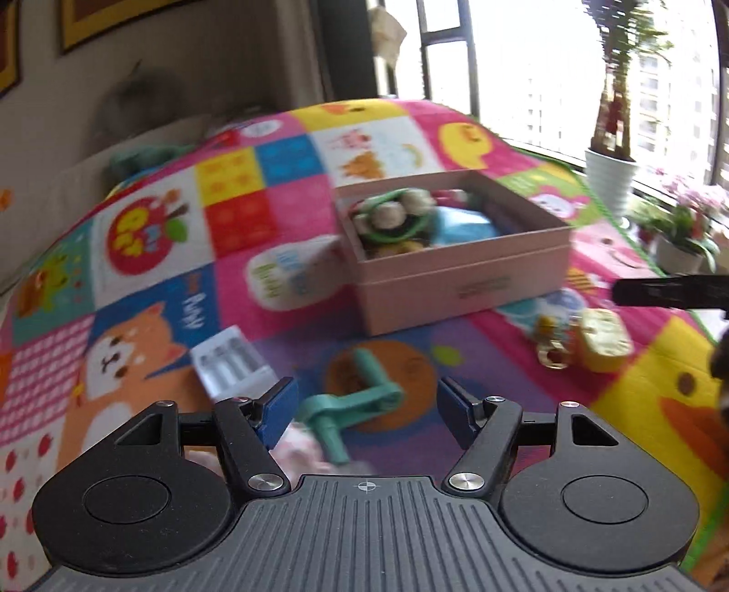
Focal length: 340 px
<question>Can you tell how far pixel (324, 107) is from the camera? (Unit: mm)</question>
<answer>Depth: 597 mm.</answer>
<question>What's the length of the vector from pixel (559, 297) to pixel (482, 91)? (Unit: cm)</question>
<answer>It comes to 280.1 cm.</answer>
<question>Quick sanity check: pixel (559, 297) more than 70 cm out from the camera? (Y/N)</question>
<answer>N</answer>
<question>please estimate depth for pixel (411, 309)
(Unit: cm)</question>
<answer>Maybe 26.6 cm.</answer>
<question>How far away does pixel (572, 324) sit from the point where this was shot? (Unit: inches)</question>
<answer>The camera is 9.1 in from pixel (572, 324).</answer>
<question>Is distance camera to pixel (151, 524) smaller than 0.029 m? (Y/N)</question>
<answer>N</answer>
